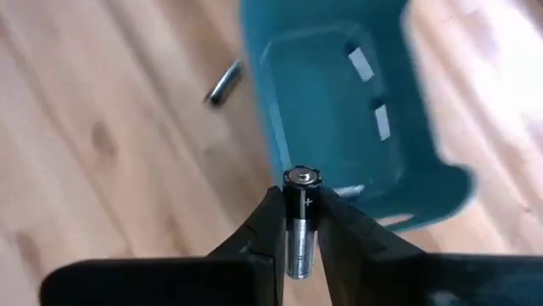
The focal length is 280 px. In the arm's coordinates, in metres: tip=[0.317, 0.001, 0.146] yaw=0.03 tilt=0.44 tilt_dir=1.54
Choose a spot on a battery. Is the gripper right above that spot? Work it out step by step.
Battery: pixel (301, 223)
Spot straight below the gripper: (304, 201)
Error right in the image ≈ -0.003 m
Error up in the image ≈ -0.006 m
Image right, in the arm's axes = (cos(yaw), sin(yaw)) = (cos(0.03), sin(0.03)) = (1.000, 0.030)
Image up, in the arm's axes = (-sin(yaw), cos(yaw)) = (-0.030, 1.000)
Move = error right × image right + error up × image up = -0.003 × (1.000, 0.030) + (-0.006) × (-0.030, 1.000) = (-0.003, -0.006) m
New position = tip + move = (0.317, 0.001) + (-0.003, -0.006) = (0.314, -0.005) m
Distance to move = √((-0.003)² + (-0.006)²) = 0.007 m
Lined up (within 0.02 m)? 0.007 < 0.02, so yes
